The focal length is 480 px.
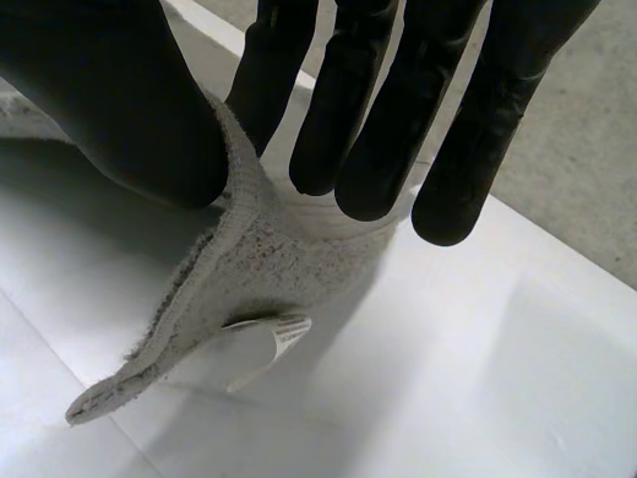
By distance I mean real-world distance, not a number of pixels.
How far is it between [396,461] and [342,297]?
100 millimetres

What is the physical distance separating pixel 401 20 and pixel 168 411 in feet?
1.918

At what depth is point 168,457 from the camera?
0.169 metres

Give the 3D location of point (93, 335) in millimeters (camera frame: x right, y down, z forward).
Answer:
(-92, 39, 194)

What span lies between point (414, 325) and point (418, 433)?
0.080m

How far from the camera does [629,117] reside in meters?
0.527

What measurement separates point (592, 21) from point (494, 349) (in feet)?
1.333

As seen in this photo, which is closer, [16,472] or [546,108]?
[16,472]

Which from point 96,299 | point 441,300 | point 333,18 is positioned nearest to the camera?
point 96,299

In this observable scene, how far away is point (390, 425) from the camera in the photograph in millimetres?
227

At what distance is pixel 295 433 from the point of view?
20.1 centimetres

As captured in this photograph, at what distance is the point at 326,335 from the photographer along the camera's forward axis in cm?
25.6

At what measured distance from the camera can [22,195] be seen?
23.6 centimetres

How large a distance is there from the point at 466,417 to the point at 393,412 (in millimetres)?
46

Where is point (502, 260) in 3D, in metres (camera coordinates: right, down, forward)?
(0.167, 0.019, 0.447)

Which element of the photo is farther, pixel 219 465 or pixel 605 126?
pixel 605 126

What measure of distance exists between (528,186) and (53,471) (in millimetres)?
577

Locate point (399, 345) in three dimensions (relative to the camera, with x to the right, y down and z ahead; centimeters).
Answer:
(4.6, 6.0, 27.7)

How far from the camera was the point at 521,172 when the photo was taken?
59.5 cm

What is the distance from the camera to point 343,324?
0.270 meters

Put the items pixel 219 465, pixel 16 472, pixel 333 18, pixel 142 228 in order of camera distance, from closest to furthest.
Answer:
pixel 16 472, pixel 219 465, pixel 142 228, pixel 333 18

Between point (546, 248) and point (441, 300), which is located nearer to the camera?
point (441, 300)

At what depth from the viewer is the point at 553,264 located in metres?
0.505
